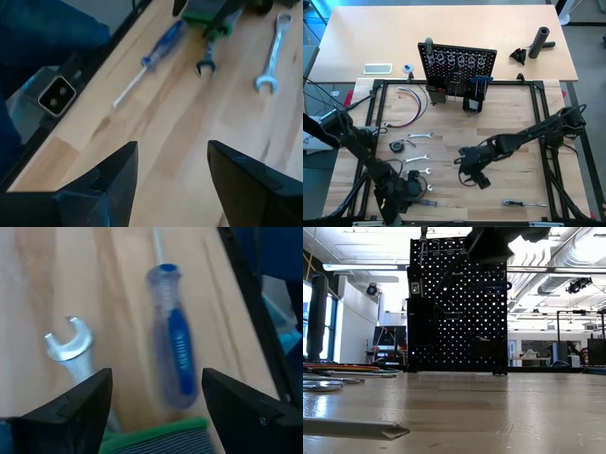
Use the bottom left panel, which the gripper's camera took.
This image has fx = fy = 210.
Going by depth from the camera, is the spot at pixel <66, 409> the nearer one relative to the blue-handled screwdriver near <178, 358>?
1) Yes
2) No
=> 1)
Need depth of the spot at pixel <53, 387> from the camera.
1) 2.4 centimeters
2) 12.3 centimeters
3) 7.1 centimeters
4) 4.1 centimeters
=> 2)
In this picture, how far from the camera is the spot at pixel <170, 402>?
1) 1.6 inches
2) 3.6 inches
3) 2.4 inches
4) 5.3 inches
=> 4)
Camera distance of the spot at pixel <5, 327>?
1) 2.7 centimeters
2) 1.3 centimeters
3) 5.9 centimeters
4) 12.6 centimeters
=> 4)
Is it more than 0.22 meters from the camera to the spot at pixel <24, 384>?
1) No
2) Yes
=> 1)
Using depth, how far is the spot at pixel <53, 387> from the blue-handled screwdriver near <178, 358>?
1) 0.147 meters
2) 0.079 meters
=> 2)
